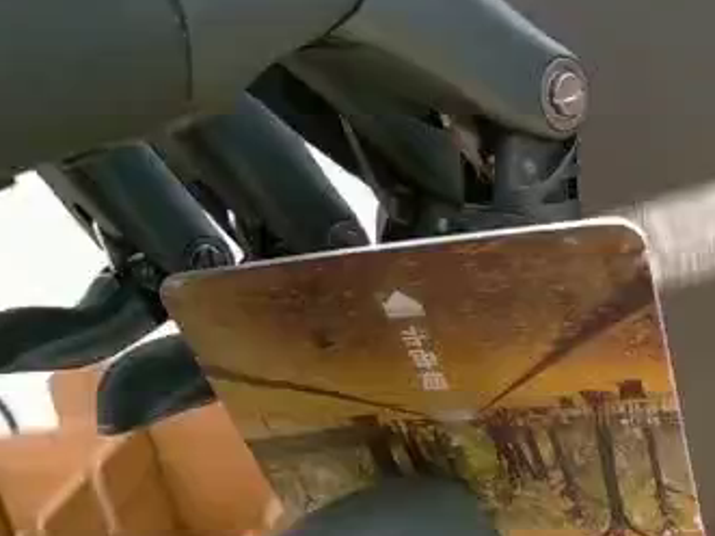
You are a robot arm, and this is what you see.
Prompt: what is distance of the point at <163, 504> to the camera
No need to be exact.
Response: 331 mm.

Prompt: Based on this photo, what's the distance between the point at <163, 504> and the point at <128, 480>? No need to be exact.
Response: 16 mm.

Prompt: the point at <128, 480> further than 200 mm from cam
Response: Yes.

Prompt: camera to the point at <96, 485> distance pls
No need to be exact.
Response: 317 mm.

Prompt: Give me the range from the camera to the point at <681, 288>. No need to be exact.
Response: 297 mm.

